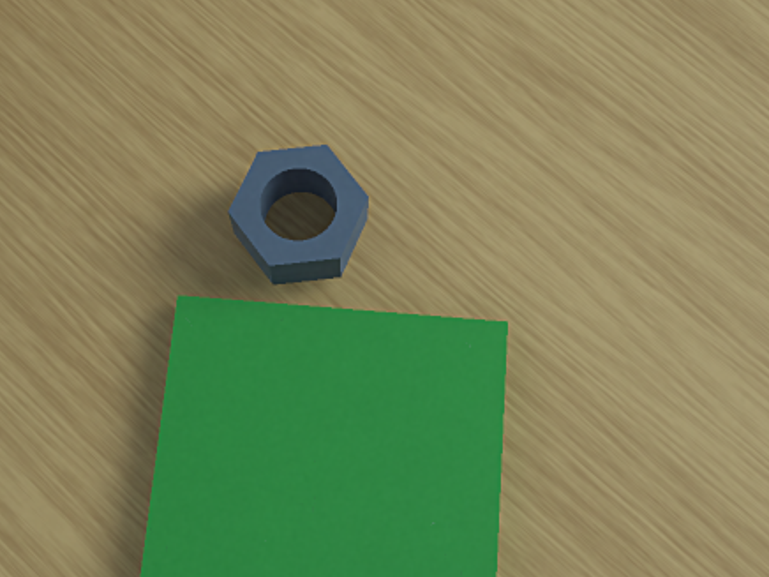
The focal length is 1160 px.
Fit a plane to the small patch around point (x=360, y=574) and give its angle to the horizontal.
Approximately 0°
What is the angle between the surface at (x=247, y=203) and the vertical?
Approximately 90°
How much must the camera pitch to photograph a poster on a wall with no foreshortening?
Approximately 73°
